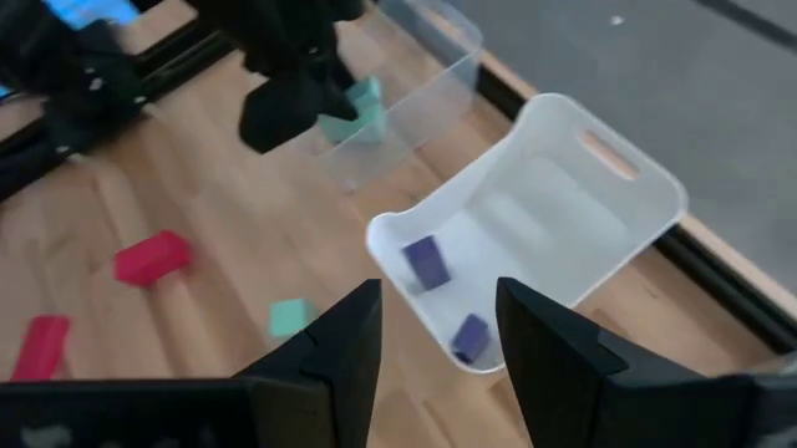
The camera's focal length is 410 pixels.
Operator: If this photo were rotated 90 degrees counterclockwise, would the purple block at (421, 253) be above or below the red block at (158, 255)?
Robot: above
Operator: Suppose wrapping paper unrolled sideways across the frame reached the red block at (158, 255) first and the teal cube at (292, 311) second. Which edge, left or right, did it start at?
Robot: left
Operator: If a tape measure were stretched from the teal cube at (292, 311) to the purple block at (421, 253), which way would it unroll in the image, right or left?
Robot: right
